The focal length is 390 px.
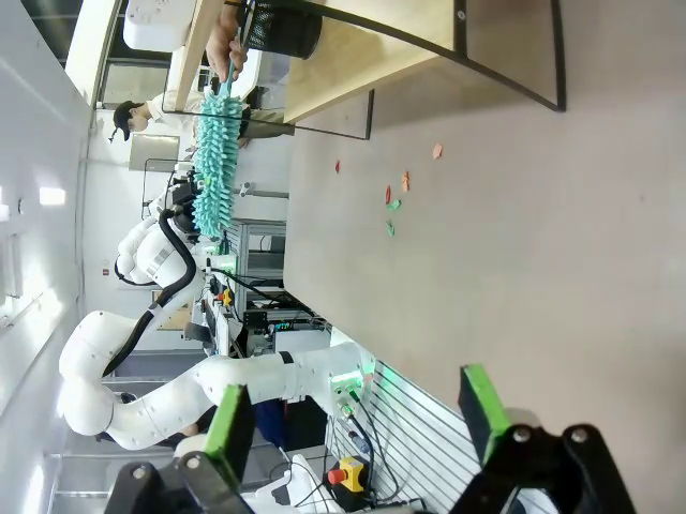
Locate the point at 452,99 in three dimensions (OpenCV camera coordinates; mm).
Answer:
(148, -225, 475)

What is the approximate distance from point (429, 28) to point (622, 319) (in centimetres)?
30.2

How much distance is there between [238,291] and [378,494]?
1.656 metres

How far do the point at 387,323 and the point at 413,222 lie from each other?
17.1 centimetres

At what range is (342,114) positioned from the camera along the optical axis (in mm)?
763

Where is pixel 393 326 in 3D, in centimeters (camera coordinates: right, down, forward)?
(8.0, 9.6, 59.9)

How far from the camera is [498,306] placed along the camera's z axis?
0.414 meters

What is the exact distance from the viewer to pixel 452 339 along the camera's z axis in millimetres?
481

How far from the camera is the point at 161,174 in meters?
5.190

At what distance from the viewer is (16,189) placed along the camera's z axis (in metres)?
2.367

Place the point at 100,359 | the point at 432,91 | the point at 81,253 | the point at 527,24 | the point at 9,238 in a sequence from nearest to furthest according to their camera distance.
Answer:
the point at 527,24 < the point at 432,91 < the point at 100,359 < the point at 9,238 < the point at 81,253

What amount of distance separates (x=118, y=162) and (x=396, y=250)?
5615 mm

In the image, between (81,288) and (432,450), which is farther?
(81,288)

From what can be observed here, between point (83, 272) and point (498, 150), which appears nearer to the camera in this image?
point (498, 150)

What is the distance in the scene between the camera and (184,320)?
2999 mm

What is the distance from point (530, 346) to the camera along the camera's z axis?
372 millimetres

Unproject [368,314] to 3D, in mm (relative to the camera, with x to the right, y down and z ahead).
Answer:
(43, 86, 669)

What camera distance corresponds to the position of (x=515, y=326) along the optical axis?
0.391 metres

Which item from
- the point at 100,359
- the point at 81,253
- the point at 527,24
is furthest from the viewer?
the point at 81,253

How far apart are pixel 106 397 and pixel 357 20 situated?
31.54 inches

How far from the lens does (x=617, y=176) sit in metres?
0.280

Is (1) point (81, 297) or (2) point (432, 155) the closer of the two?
(2) point (432, 155)

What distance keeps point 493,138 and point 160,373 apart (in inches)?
211.44
